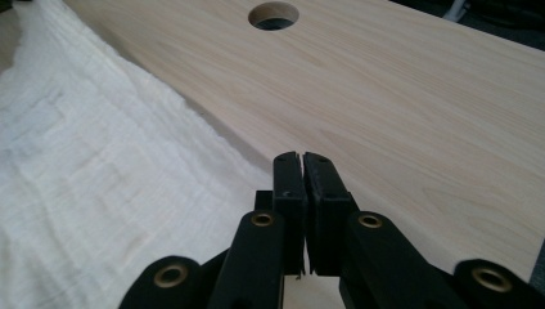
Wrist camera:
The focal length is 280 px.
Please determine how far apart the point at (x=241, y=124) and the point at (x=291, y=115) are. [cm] around 3.7 centimeters
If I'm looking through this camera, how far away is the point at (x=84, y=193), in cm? around 18.2 centimeters
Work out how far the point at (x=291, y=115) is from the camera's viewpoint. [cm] around 20.4 centimeters
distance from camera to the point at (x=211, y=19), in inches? around 10.9 inches
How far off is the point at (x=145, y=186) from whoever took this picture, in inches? around 7.1 inches
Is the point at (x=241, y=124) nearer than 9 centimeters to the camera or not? no
